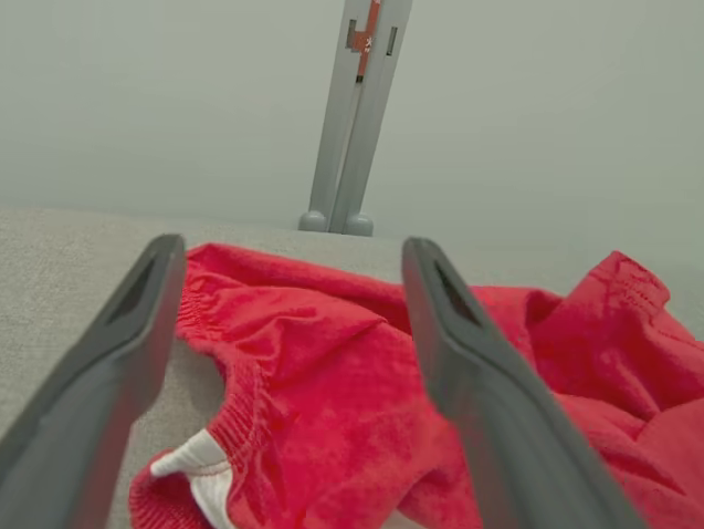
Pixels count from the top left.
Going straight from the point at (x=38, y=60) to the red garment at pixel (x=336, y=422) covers 58.8 cm.
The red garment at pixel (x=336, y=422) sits 24.5 cm from the camera.
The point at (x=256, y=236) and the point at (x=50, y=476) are 37.0 cm apart.
